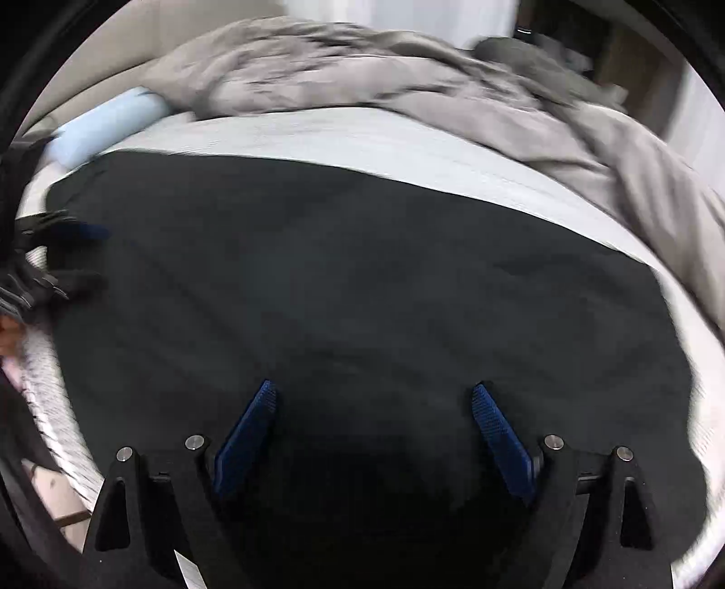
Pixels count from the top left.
1. Camera-wise, the surface at column 403, row 122 or the surface at column 325, row 459, which is closer? Answer in JSON.
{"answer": "surface at column 325, row 459"}
2. The surface at column 347, row 399: less than 5 centimeters from camera? Answer in JSON.
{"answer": false}
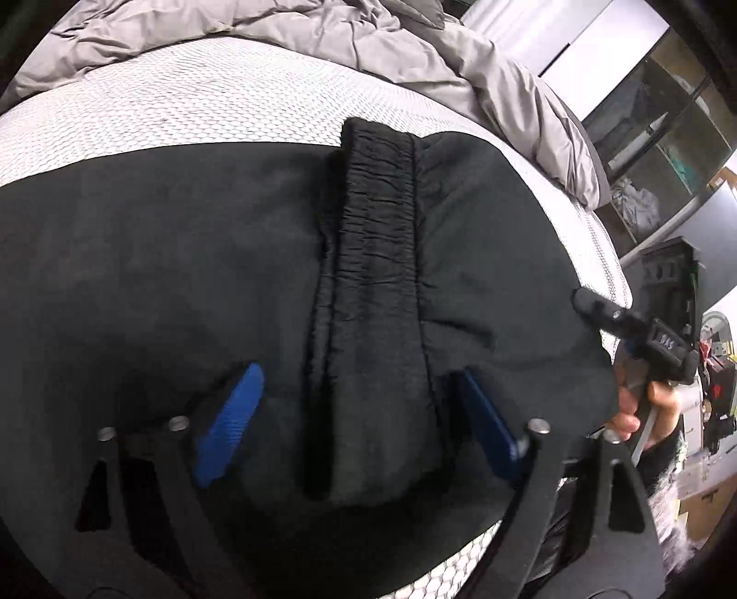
3. Camera-wise, the surface at column 410, row 484 or the surface at column 184, row 435, which is closer? Answer in JSON.
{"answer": "surface at column 184, row 435"}
4. The surface at column 455, row 290: less than 8.1 centimeters from camera? Answer in JSON.
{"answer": false}
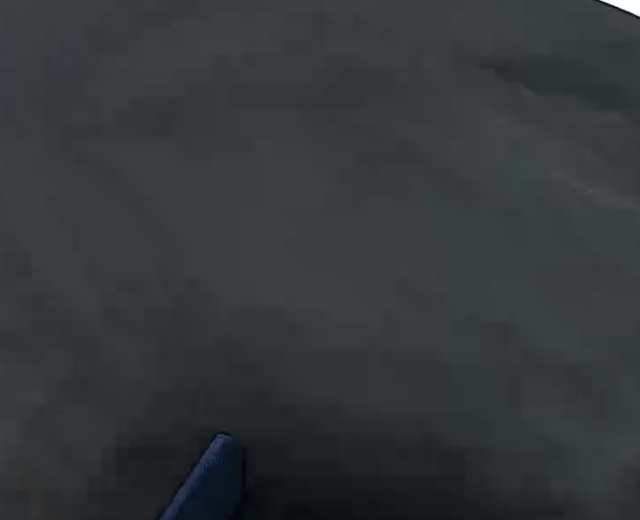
5. The surface at column 376, row 307: less than 20 centimeters from camera? Answer in JSON.
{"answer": true}
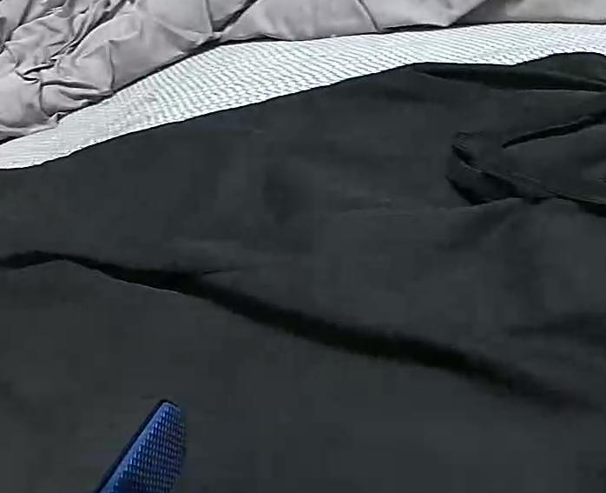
6. The surface at column 402, row 281: less than 7.8 centimeters from camera? Answer in JSON.
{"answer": false}
